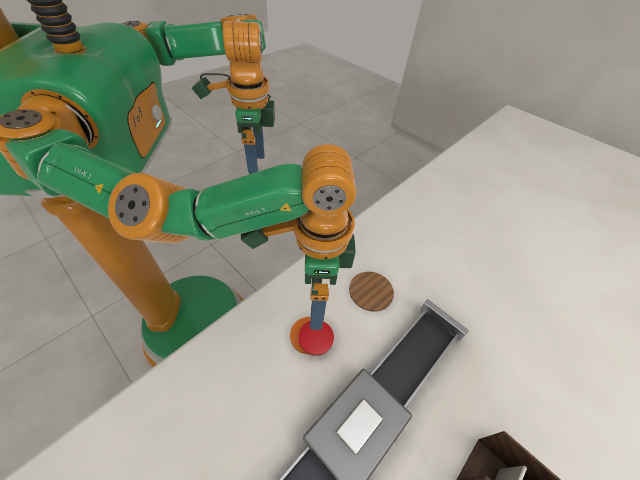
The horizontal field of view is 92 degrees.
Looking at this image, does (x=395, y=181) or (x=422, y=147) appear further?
(x=422, y=147)

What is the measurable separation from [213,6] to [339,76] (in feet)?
5.131

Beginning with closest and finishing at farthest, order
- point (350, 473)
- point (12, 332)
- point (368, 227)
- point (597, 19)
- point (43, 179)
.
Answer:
point (43, 179) < point (350, 473) < point (368, 227) < point (12, 332) < point (597, 19)

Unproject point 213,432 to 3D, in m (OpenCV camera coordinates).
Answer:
(-0.174, 0.315, 0.503)

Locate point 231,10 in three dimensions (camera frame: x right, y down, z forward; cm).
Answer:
(-98.1, -254.5, 340.9)

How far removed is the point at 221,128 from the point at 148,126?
1.963 metres

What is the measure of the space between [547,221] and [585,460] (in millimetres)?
590

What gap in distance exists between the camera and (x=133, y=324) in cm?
134.7

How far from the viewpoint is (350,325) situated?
63.6cm

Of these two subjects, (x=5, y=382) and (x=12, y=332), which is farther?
(x=12, y=332)

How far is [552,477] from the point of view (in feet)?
1.396

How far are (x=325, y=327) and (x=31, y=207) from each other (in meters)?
2.035

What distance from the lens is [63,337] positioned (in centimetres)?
129.4

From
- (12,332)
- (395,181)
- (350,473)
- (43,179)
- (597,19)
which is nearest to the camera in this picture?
(43,179)

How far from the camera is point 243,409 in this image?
1.727 ft

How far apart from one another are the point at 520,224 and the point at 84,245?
1142 mm

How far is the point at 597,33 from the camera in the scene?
1455 mm

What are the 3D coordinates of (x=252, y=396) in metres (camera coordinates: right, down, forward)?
(-0.119, 0.275, 0.540)

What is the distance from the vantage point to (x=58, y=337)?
4.240 ft

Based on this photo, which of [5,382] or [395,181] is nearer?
[5,382]

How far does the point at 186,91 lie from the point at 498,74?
8.008 feet

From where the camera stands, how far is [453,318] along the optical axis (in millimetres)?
616

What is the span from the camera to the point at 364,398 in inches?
19.79
